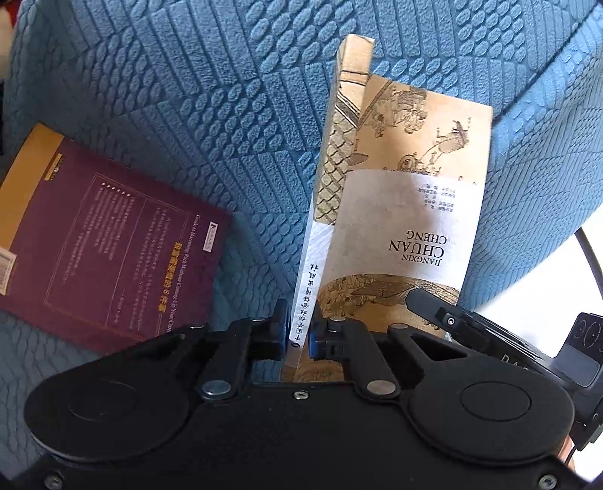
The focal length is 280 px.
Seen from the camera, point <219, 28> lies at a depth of thirteen centimetres.
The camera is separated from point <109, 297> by seventeen centimetres.
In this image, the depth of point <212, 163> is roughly twenty centimetres.
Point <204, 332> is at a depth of nine centimetres.
